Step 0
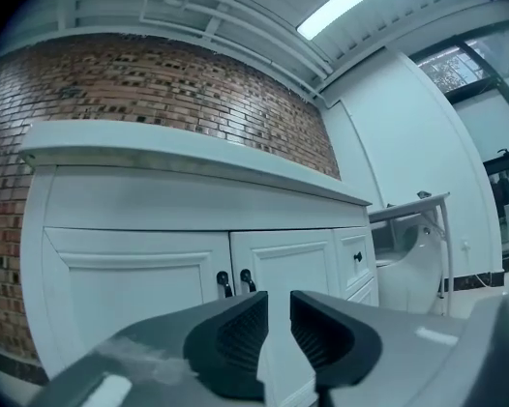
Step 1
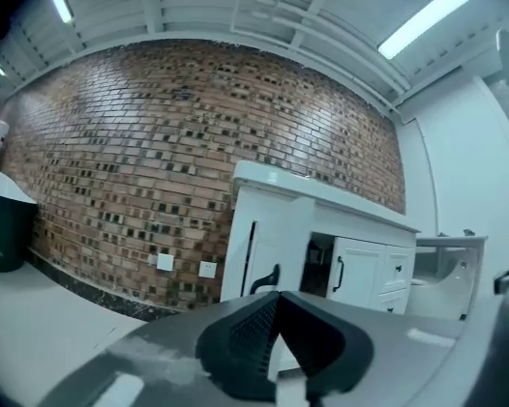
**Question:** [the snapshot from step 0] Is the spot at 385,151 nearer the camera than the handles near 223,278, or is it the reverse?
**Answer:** The handles near 223,278.

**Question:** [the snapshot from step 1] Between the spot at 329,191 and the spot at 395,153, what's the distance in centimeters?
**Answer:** 176.7 cm.

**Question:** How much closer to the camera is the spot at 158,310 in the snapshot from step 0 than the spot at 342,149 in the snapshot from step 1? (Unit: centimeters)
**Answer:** 91.9 cm.

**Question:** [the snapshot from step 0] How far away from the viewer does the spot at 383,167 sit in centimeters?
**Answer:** 107.5 cm.

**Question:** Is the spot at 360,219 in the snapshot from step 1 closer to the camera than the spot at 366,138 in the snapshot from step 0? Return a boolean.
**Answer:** True

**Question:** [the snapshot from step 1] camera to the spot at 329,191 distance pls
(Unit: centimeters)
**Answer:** 40.5 cm.

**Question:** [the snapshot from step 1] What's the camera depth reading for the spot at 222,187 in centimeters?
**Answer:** 84.6 cm.

